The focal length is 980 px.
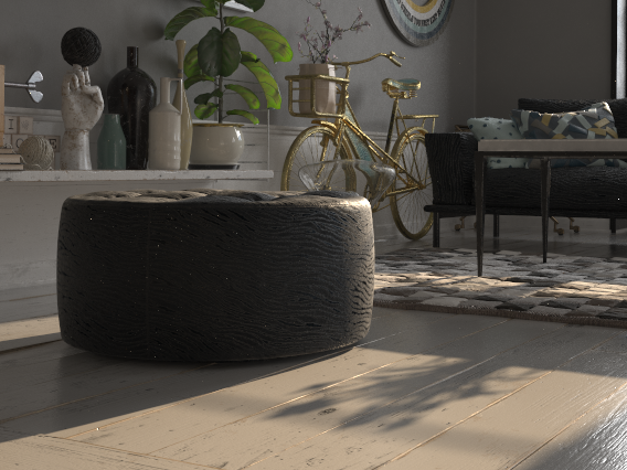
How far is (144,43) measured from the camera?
12.4 feet

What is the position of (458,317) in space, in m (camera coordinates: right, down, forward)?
(0.40, 0.22, 2.68)

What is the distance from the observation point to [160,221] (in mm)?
1986

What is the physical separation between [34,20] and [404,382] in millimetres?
2098

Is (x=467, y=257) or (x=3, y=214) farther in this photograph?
(x=467, y=257)

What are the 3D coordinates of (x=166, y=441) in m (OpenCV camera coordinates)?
(-0.22, 0.31, 1.50)

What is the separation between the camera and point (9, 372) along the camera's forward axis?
6.52 ft

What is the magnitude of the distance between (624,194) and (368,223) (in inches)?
97.6

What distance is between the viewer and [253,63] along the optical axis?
3.88 metres

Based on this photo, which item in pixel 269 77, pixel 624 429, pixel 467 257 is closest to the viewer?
pixel 624 429

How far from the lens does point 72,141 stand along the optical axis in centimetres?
326

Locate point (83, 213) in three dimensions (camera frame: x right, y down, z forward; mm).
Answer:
(-483, -47, 2090)

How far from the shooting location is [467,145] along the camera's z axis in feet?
16.0

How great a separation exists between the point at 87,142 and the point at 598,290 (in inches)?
69.0

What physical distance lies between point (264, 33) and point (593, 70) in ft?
9.57

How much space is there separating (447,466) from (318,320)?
0.74 m

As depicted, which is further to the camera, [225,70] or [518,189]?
[518,189]

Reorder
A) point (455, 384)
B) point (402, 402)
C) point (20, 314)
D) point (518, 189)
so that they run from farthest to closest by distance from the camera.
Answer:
point (518, 189), point (20, 314), point (455, 384), point (402, 402)

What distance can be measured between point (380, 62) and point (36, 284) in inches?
105

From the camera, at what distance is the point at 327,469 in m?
1.36

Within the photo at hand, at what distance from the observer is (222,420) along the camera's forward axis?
161 centimetres

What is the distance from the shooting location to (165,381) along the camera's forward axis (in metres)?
1.91

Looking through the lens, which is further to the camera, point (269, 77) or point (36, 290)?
point (269, 77)
